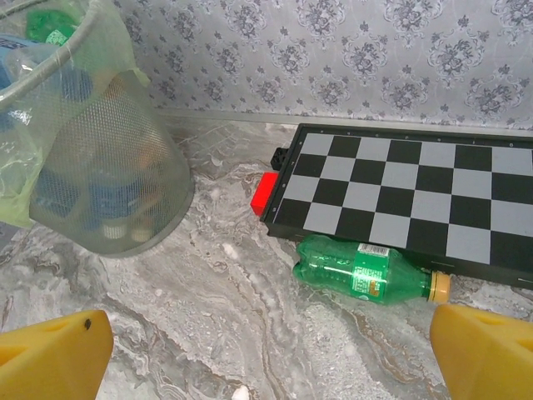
(1) Give three numbers, x, y, z, in centimetres: the position of the green bottle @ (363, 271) relative to the camera, with axes x right, y down, z forward.
Solution: (9.8, 7.3, 33.3)
